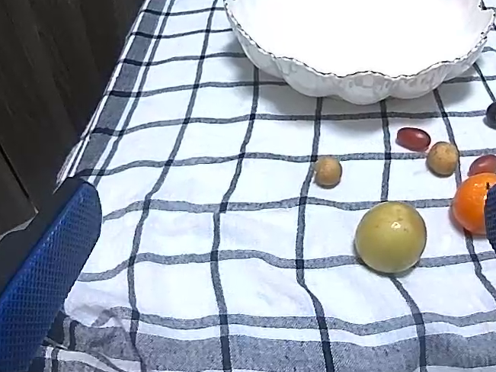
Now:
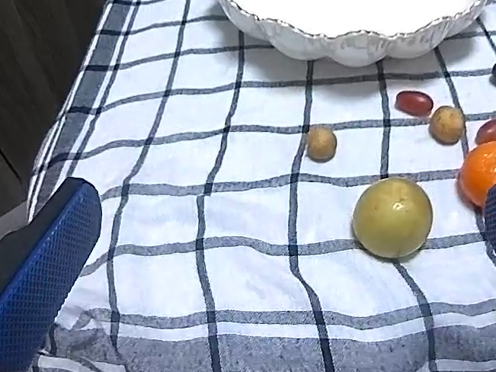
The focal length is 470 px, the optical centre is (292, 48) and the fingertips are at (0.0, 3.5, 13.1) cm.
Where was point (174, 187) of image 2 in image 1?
[192, 204]
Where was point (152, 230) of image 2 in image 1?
[171, 241]
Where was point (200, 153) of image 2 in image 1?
[217, 175]
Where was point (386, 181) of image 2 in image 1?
[386, 205]
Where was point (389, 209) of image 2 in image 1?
[388, 227]
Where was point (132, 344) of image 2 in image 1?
[150, 340]
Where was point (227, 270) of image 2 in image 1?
[239, 280]
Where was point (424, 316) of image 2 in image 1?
[416, 324]
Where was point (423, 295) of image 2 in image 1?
[416, 306]
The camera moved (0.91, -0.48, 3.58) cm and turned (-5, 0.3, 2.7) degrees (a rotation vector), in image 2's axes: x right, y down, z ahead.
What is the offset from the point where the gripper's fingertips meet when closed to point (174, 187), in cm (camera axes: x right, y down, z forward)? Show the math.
In image 1: (192, 204)
Lens distortion: too large to triangulate
Depth by eye ~ 30.8 cm
Right of the camera ~ -8.2 cm
Down from the camera ~ 9.6 cm
Offset = (right, down, depth) - fingertips = (-8.2, 9.6, 30.8) - (0.0, 3.5, 13.1) = (-8.2, 6.1, 17.7) cm
Would the fingertips close on that exact spot? no
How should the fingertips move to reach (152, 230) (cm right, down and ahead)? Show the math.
In image 1: (171, 241)
Lens distortion: too large to triangulate
Depth by eye ~ 27.9 cm
Right of the camera ~ -9.1 cm
Down from the camera ~ 11.8 cm
Offset = (right, down, depth) - fingertips = (-9.1, 11.8, 27.9) - (0.0, 3.5, 13.1) = (-9.1, 8.3, 14.8) cm
Would the fingertips close on that exact spot? no
